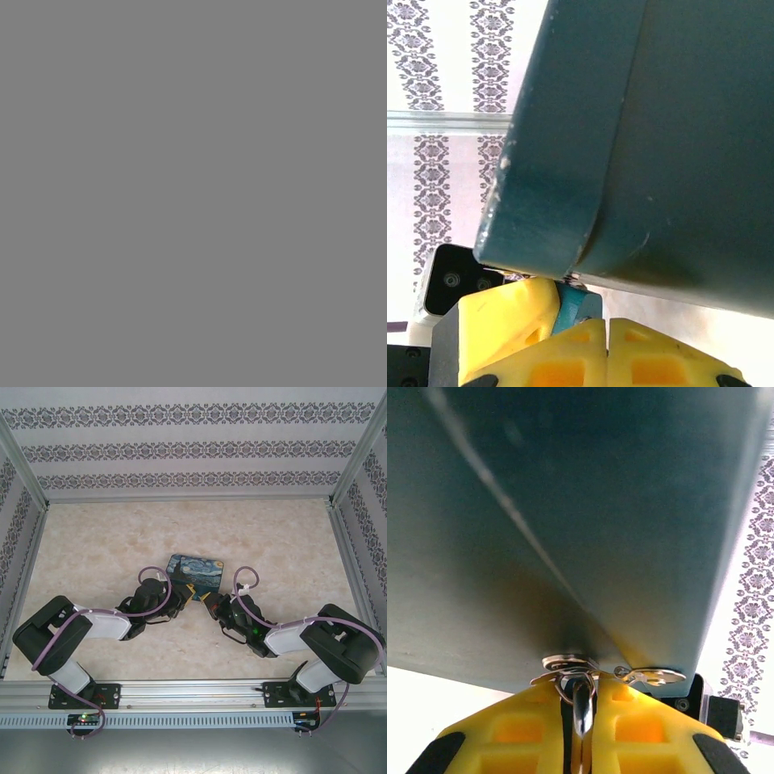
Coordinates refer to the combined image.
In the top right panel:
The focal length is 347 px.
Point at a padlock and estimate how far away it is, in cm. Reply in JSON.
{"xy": [571, 306], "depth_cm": 11.2}
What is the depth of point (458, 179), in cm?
76.3
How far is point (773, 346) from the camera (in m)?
0.142
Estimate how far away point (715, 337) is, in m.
0.178
